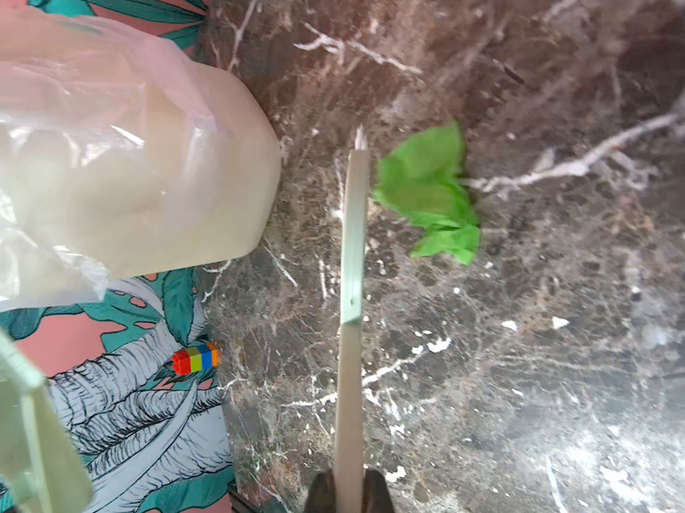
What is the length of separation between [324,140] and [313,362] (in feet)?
0.729

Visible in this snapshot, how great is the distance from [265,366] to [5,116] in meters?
0.367

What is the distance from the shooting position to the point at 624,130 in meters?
0.169

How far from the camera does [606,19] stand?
172mm

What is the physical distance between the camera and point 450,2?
23.4cm

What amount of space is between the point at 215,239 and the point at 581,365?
1.180 feet

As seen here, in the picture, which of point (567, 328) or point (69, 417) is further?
point (69, 417)

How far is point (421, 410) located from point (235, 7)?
478 millimetres

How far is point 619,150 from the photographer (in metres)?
0.170

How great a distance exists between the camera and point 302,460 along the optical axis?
1.458 feet

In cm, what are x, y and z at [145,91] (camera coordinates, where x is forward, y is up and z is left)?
(28.3, 11.7, 15.1)

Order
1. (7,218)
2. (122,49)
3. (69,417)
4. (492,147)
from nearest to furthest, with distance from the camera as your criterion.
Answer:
(492,147), (7,218), (122,49), (69,417)

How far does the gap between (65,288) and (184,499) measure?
0.529 m

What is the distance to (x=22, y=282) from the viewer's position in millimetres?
294

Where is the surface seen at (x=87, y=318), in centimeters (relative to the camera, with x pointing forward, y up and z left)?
(63.4, -10.7, 45.8)

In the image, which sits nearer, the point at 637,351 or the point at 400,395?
the point at 637,351

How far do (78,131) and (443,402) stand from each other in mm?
319

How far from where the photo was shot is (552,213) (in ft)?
0.638

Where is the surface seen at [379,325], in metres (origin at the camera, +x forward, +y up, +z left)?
(0.309, -0.058, -0.033)

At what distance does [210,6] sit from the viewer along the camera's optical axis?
20.26 inches

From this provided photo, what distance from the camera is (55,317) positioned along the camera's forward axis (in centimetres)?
60.8

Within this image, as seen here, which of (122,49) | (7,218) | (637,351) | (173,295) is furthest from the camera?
(173,295)

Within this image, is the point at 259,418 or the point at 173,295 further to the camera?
the point at 173,295
